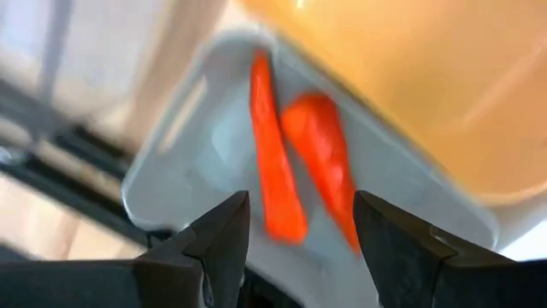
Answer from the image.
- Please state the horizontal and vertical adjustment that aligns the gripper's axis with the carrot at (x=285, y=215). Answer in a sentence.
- In the gripper frame, pointing the fingers straight at the carrot at (x=285, y=215) calls for a shift of 3 millimeters to the left and 64 millimeters down.
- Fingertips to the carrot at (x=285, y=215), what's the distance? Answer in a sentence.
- The separation between the fingertips and the carrot at (x=285, y=215) measures 115 millimeters.
